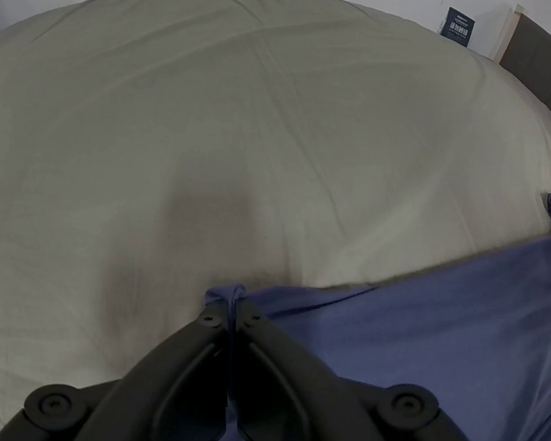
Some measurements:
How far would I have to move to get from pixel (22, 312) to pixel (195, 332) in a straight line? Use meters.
about 0.115 meters
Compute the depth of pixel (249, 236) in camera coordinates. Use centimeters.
about 13.8 centimeters
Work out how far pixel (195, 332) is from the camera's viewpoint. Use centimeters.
about 8.0 centimeters
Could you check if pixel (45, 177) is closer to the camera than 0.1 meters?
nope
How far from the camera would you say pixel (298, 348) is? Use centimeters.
about 7.8 centimeters
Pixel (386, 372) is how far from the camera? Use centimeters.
about 14.4 centimeters
